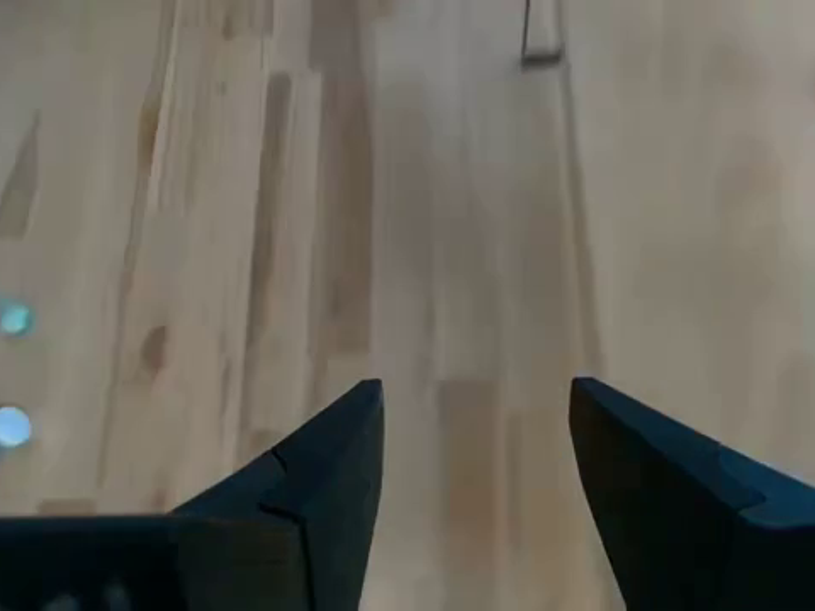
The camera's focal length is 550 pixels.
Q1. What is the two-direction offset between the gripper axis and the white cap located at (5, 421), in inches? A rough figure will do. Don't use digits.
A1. twelve inches left, six inches down

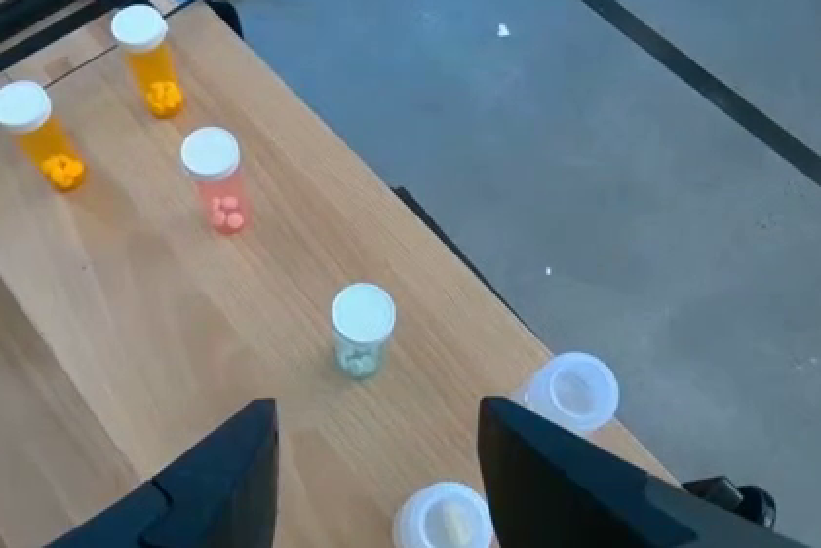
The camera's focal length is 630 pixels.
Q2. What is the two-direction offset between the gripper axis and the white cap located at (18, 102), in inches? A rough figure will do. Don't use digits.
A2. six inches left, two inches up

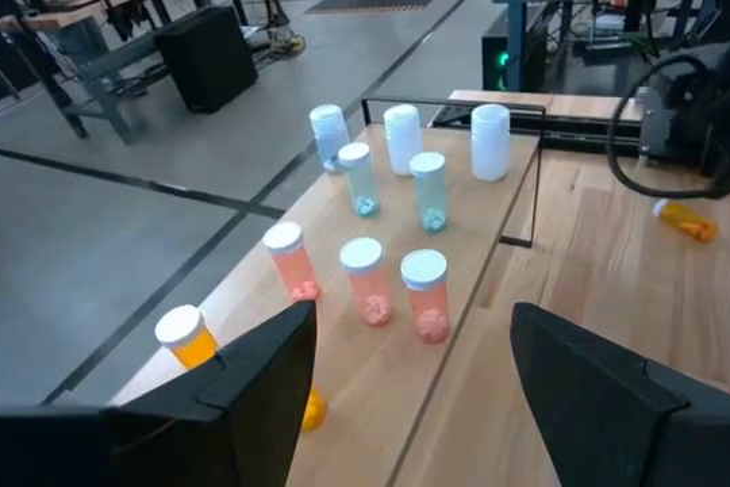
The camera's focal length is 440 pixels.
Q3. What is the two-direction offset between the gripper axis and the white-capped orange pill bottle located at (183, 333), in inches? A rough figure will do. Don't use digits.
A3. five inches left, three inches down

